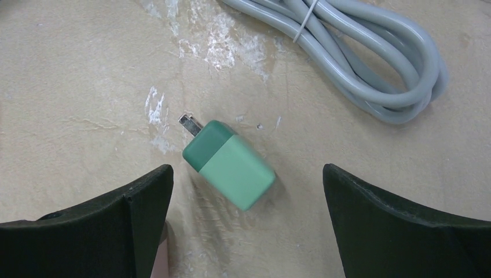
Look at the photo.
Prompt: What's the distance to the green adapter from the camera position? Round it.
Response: Somewhere near 13cm.

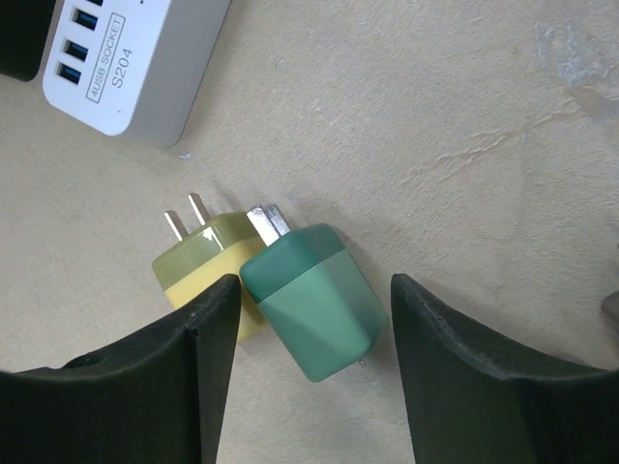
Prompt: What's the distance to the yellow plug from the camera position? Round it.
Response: Somewhere near 16cm.

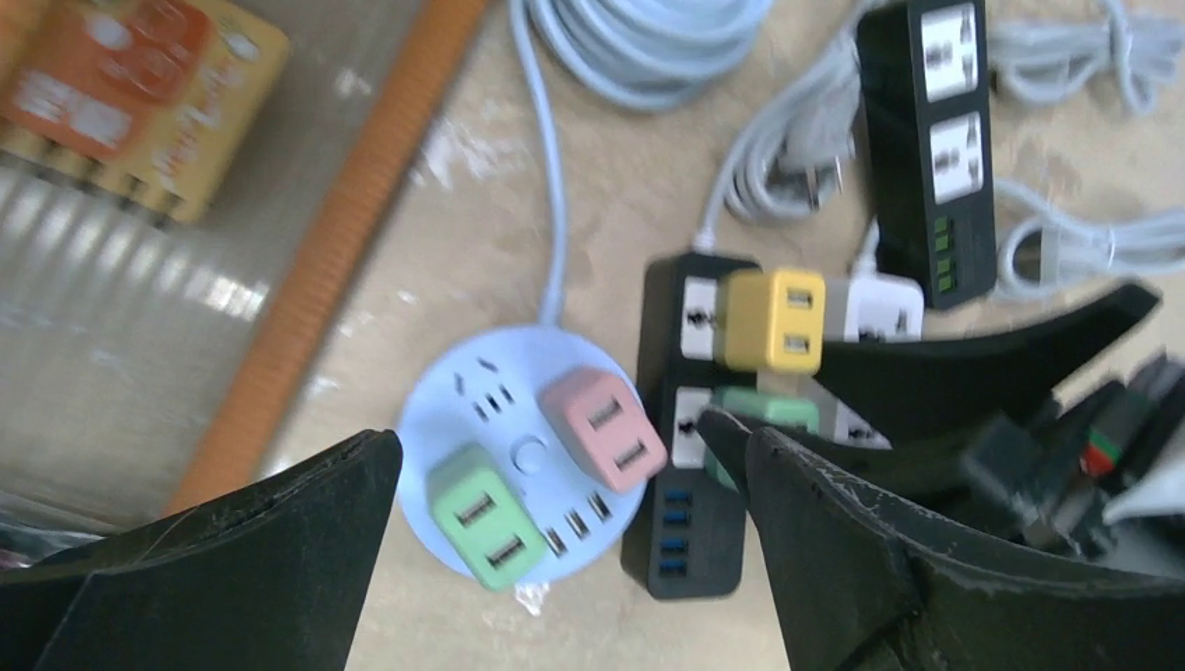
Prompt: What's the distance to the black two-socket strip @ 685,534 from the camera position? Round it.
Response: Somewhere near 27cm.

